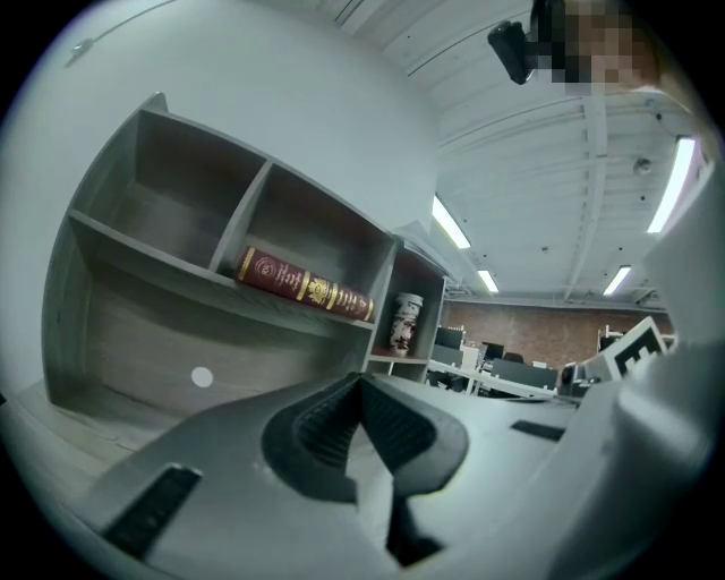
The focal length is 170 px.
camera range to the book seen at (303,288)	22.0 centimeters
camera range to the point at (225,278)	19.5 centimeters
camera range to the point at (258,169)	24.0 centimeters
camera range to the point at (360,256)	48.5 centimeters
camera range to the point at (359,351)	35.7 centimeters
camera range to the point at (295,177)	25.6 centimeters
